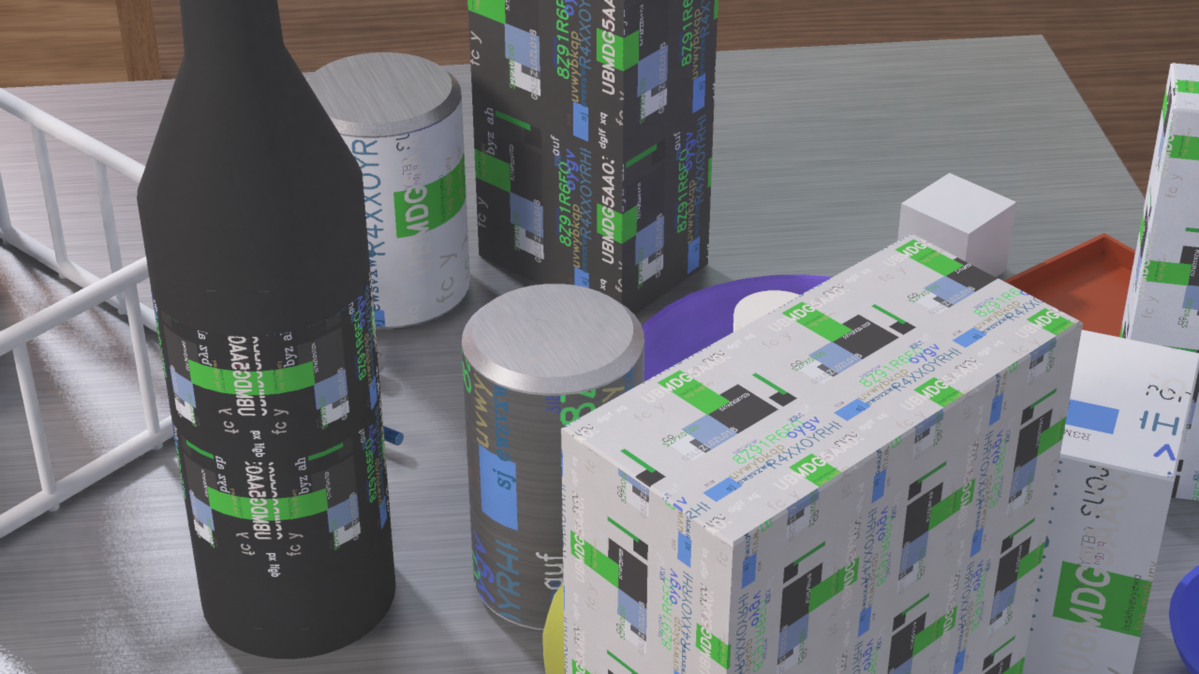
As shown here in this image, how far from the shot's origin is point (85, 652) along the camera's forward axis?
75.7cm

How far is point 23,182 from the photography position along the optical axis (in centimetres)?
103.6

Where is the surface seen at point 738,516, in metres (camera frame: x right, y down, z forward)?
(0.035, 0.046, 0.509)

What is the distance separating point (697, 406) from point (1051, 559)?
0.19m

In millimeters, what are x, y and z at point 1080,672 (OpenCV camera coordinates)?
(168, 117, 698)

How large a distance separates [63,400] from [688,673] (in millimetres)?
437

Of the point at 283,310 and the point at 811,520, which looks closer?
the point at 811,520

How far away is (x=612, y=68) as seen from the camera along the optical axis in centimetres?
85.7

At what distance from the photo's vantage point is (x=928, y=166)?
104.9 cm

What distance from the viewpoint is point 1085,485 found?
0.65 m

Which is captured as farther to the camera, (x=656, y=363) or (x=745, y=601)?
(x=656, y=363)

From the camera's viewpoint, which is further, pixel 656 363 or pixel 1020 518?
pixel 656 363

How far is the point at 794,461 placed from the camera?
20.74 inches

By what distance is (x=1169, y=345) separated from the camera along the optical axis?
2.583ft

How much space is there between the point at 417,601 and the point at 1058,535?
0.833 ft

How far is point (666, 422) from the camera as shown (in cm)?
54.1

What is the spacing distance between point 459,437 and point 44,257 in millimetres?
245
